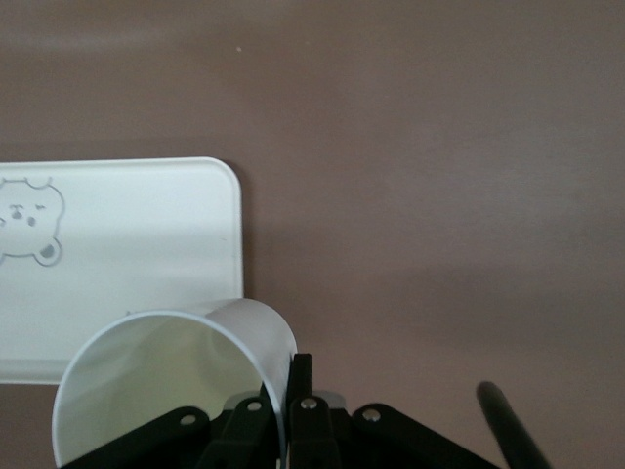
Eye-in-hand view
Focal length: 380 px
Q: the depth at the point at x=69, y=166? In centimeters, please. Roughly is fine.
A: Depth: 37 centimeters.
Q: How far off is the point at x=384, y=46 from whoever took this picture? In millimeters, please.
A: Estimated at 342 millimeters.
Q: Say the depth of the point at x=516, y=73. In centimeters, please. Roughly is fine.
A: That's 33 centimeters.
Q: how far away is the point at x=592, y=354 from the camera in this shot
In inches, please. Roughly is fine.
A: Somewhere near 13 inches.
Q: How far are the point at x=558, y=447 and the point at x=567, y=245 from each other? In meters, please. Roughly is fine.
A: It's about 0.19 meters.
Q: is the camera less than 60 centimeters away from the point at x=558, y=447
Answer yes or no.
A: Yes.
